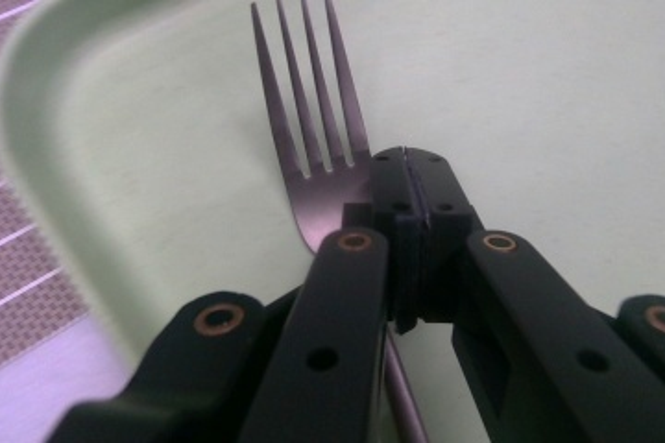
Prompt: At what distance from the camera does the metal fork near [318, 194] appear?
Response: 10.3cm

